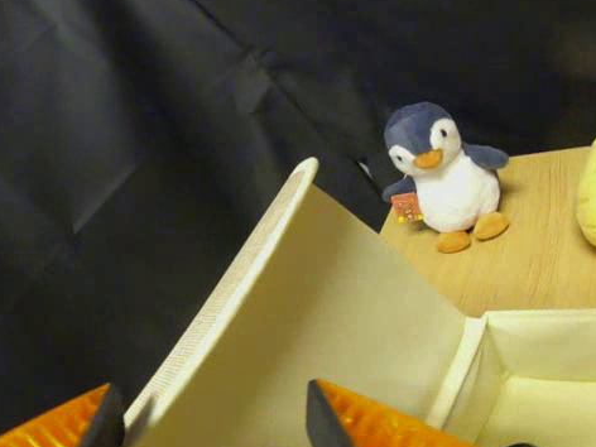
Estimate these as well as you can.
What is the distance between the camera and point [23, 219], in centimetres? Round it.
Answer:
62
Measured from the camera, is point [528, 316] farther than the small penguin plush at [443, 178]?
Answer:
No.
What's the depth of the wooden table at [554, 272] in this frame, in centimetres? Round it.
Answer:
43
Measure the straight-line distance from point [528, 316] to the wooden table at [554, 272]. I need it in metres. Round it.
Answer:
0.22
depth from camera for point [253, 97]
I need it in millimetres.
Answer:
899
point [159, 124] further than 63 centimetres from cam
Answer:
Yes.
